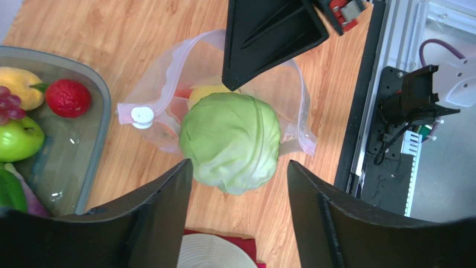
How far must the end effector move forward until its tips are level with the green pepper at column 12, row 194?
about 8.4 cm
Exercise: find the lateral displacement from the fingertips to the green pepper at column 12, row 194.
left by 35.4 cm
